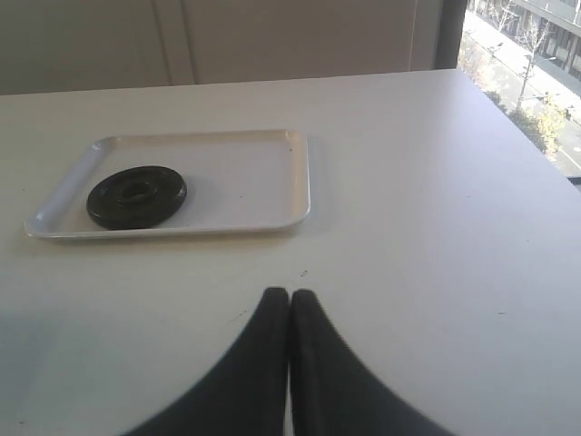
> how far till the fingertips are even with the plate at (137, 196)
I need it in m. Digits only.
0.298
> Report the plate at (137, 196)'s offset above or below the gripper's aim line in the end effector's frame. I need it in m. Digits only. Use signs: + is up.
-0.074
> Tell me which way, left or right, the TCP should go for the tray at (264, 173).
left
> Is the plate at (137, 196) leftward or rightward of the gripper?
left
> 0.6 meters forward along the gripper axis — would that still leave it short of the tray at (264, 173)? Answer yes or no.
no
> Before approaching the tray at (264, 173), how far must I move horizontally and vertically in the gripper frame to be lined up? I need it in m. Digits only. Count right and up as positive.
-0.022, -0.069
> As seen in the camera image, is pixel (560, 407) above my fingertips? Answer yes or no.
no
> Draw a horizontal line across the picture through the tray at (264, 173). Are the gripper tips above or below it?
below
